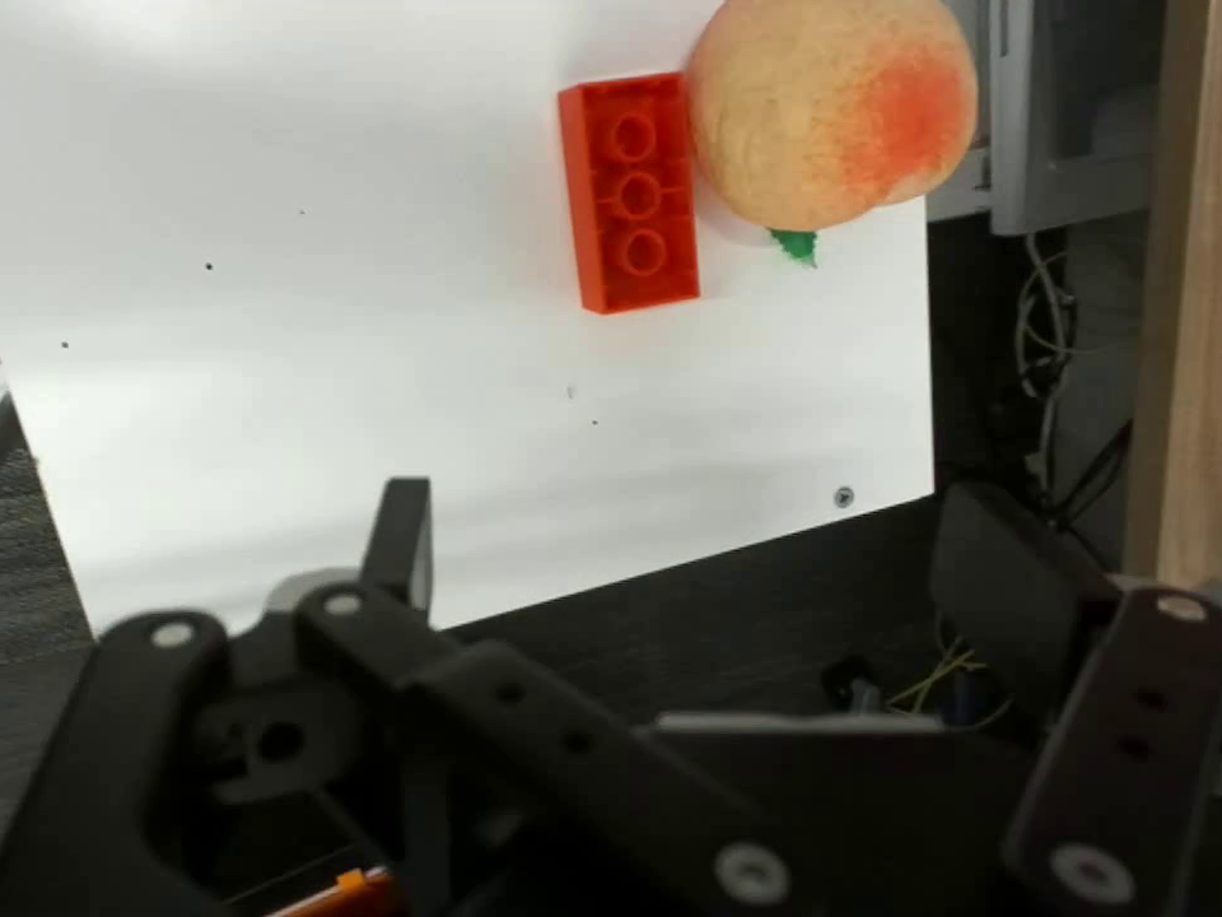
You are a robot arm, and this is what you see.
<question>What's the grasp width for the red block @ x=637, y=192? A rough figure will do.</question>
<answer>About 4 cm.</answer>
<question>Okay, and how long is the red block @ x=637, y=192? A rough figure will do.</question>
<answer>About 7 cm.</answer>
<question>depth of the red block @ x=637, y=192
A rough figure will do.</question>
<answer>About 28 cm.</answer>
